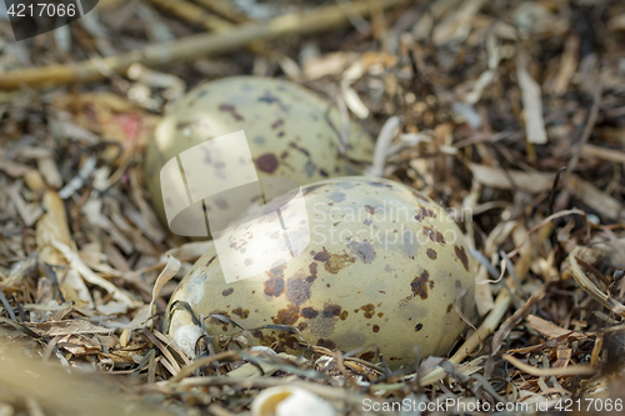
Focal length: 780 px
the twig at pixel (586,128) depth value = 21.8 cm
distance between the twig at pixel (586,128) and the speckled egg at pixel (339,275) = 9.8 cm
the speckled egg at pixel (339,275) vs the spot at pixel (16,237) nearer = The speckled egg at pixel (339,275)
